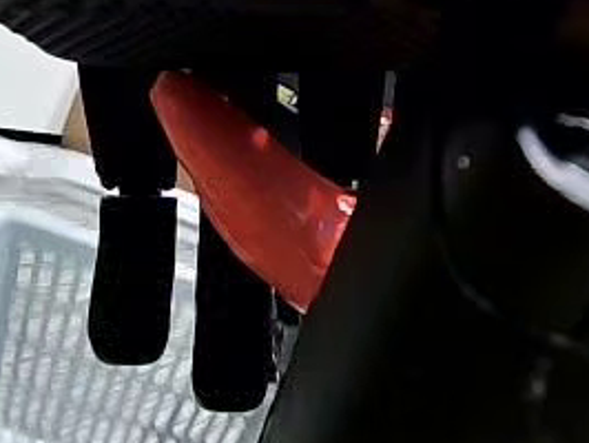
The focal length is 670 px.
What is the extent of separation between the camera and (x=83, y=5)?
7.1 centimetres

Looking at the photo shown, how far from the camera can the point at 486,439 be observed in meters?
0.07

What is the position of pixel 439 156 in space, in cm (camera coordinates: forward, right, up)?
(6.1, 1.3, 0.6)

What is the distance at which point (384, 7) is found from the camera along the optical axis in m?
0.07

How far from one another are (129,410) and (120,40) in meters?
0.49

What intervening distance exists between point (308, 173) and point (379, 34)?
0.06m

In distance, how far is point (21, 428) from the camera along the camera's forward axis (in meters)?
0.54

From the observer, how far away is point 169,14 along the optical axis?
0.07 metres

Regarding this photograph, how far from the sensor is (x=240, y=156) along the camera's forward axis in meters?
0.13

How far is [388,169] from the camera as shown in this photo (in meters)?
0.07

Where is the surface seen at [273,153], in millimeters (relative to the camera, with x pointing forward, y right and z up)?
(129, -4, 13)

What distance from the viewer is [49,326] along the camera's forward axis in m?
0.52

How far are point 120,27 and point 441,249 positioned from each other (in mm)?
45

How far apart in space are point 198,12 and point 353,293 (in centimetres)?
3.4

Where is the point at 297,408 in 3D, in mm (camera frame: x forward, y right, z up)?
(84, 1, -24)

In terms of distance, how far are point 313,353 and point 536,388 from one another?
0.03 metres

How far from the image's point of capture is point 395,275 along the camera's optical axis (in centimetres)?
6.6
